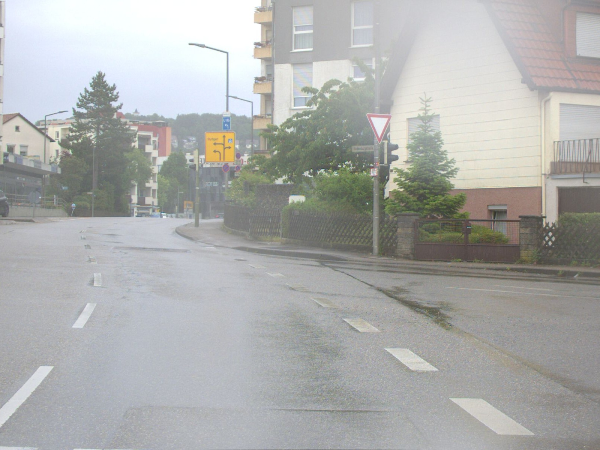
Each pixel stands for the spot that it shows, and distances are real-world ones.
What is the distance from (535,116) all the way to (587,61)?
2.09m

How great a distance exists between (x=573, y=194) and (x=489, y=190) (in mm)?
3244

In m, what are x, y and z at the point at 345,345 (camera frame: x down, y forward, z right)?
(1.22, 13.09, 0.47)

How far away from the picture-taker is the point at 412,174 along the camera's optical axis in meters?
32.8

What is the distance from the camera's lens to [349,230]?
33.7 metres

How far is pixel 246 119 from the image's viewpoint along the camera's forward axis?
205 ft

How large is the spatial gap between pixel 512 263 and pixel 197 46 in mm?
35714

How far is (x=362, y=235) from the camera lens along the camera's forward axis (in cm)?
3313

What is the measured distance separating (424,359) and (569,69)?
22410 mm

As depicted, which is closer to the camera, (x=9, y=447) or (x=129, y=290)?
(x=9, y=447)

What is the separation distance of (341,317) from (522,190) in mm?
18856

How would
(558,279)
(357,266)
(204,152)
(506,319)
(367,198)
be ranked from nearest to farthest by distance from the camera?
(506,319) → (558,279) → (357,266) → (367,198) → (204,152)

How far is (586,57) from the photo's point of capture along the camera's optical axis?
3390cm

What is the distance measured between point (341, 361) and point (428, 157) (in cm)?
2083

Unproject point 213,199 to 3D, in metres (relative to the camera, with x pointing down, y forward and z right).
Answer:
(-1.23, 62.78, -4.21)

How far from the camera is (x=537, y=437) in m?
8.47

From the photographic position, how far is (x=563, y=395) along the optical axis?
1031 cm

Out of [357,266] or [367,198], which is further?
[367,198]

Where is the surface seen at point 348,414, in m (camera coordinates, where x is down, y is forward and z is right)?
(1.33, 9.12, 0.34)

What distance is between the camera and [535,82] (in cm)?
3338

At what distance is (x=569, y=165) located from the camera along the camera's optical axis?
108ft

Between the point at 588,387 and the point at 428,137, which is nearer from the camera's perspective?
the point at 588,387

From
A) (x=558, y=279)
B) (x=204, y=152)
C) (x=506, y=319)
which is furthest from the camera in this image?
(x=204, y=152)
